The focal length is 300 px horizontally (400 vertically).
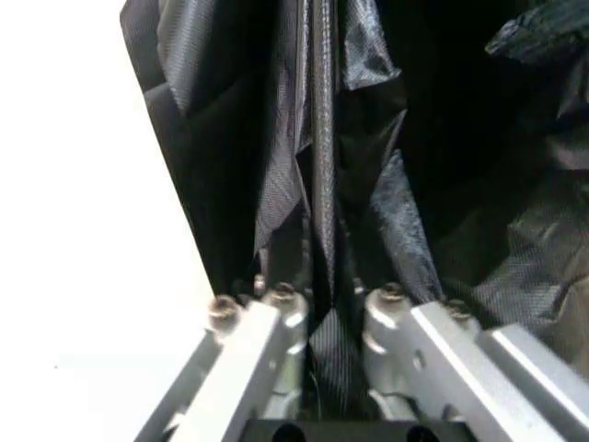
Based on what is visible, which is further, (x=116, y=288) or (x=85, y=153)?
(x=116, y=288)

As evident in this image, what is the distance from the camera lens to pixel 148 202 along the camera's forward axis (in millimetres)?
216

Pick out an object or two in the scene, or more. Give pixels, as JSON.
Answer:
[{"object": "film", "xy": [327, 230]}]

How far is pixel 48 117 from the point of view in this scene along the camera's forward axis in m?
0.180

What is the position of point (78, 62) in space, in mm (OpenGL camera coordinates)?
(-128, 71, -175)

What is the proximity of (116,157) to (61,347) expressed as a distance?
0.135 meters

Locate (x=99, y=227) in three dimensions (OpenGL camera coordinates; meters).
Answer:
(-0.141, -0.003, -0.213)

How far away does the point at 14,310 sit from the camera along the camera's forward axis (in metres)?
0.218

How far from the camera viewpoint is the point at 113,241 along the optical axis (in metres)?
0.220

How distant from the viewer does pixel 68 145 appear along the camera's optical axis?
18.9cm

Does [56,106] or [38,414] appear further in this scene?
[38,414]

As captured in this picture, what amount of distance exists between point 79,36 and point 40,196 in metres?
0.085

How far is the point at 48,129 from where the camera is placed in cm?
18.3

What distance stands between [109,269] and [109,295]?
1.9 centimetres

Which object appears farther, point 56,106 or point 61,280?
point 61,280

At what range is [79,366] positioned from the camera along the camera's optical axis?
0.250 metres

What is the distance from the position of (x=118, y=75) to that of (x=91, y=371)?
0.628 ft

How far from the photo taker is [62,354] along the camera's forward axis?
0.241 meters
